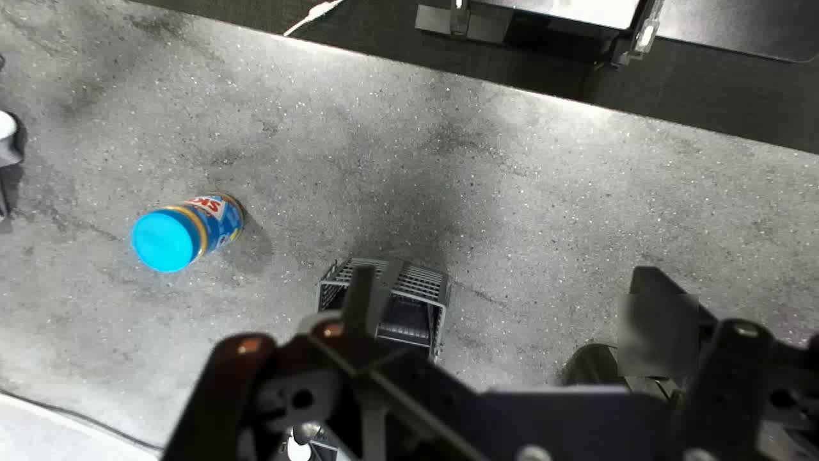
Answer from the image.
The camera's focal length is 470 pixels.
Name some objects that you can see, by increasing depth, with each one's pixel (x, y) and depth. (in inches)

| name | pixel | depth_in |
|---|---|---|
| blue peanut butter jar | [170, 238] | 20.9 |
| gray plastic basket | [415, 314] | 23.7 |
| white and gray object | [9, 155] | 26.4 |
| white cable | [66, 422] | 31.1 |

